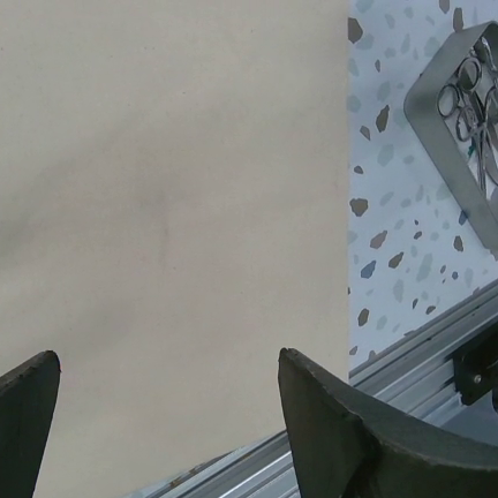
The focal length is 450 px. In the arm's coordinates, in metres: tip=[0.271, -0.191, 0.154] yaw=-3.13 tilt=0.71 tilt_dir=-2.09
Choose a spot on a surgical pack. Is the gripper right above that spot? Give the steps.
Surgical pack: at (491, 144)
Where the gripper would land: (84, 269)
Offset right in the picture ≈ 0.361 m
Offset up in the picture ≈ 0.084 m
Picture right, in the arm's axes = (cos(yaw), sin(yaw)) = (cos(-3.13), sin(-3.13)) = (-1.000, -0.012)
Picture up, in the arm's axes = (-sin(yaw), cos(yaw)) = (0.012, -1.000)
Move = offset right × picture right + offset up × picture up = 0.361 × (-1.000, -0.012) + 0.084 × (0.012, -1.000) = (-0.360, -0.088) m
Target = tip + move = (0.271, -0.191) + (-0.360, -0.088) = (-0.089, -0.279) m
Length of the move = √((-0.360)² + (-0.088)²) = 0.371 m
Lined up (within 0.02 m)? 0.371 ≥ 0.02, so no
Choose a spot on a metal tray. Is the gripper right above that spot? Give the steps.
Metal tray: at (425, 129)
Where the gripper would land: (84, 269)
Offset right in the picture ≈ 0.273 m
Offset up in the picture ≈ 0.092 m
Picture right, in the arm's axes = (cos(yaw), sin(yaw)) = (cos(-3.13), sin(-3.13)) = (-1.000, -0.012)
Picture up, in the arm's axes = (-sin(yaw), cos(yaw)) = (0.012, -1.000)
Move = offset right × picture right + offset up × picture up = 0.273 × (-1.000, -0.012) + 0.092 × (0.012, -1.000) = (-0.272, -0.095) m
Target = tip + move = (0.271, -0.191) + (-0.272, -0.095) = (-0.001, -0.286) m
Length of the move = √((-0.272)² + (-0.095)²) = 0.288 m
Lined up (within 0.02 m)? 0.288 ≥ 0.02, so no
